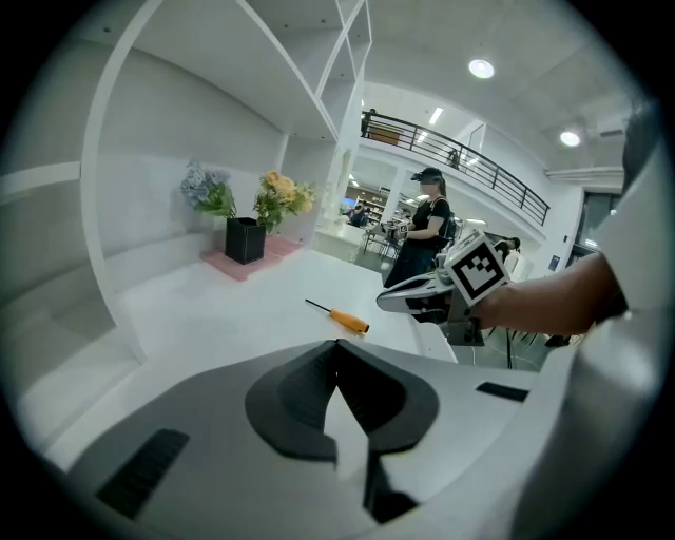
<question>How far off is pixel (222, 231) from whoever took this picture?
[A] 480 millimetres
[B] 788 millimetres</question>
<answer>A</answer>
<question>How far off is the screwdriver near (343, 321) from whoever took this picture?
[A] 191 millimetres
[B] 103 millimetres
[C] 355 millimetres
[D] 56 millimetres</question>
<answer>C</answer>
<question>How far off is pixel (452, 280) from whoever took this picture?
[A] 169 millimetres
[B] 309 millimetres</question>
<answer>A</answer>
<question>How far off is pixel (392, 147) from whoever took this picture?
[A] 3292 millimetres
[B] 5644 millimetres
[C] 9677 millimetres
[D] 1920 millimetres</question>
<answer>A</answer>
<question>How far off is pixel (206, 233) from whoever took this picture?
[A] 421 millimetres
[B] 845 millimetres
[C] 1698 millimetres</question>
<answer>A</answer>
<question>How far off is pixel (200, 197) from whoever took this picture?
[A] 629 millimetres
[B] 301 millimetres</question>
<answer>B</answer>
